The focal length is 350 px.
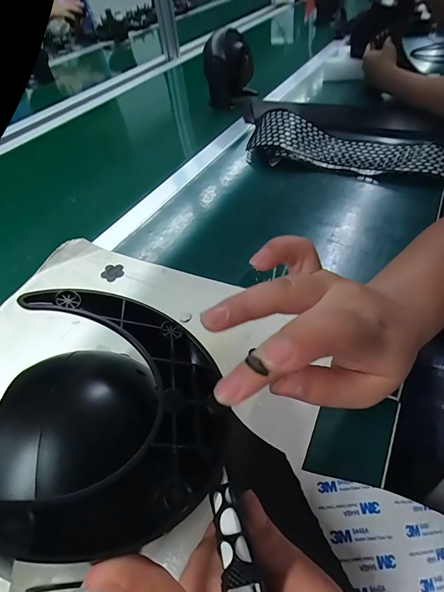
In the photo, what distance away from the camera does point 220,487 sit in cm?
14.9

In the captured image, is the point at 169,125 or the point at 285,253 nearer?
the point at 285,253

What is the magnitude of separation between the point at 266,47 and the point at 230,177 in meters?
2.135

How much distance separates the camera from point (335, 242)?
0.409 metres

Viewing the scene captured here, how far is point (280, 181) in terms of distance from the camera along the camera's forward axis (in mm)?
524

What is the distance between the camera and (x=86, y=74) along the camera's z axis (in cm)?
165.5

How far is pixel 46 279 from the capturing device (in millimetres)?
407

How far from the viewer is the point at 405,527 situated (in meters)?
0.221

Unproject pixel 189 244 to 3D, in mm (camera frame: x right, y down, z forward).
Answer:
(-40, -64, 433)

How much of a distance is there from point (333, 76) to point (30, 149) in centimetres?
132.9

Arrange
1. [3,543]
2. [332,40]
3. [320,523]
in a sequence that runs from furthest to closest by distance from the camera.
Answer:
[332,40]
[320,523]
[3,543]

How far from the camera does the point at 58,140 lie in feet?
5.033

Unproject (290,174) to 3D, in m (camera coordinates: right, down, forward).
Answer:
(0.106, -0.188, 0.537)

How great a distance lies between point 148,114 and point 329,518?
1.517 meters

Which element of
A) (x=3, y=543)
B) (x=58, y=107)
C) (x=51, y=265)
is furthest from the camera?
(x=58, y=107)

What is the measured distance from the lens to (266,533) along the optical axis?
15.3cm

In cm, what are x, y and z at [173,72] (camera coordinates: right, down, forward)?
(-16.8, -77.9, 120.6)

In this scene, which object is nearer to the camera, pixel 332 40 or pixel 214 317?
pixel 214 317

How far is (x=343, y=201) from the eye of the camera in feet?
1.518

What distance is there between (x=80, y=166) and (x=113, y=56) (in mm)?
480

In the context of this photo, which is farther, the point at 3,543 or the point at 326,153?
the point at 326,153

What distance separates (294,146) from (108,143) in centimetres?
127.6

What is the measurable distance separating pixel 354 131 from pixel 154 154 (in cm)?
112.5
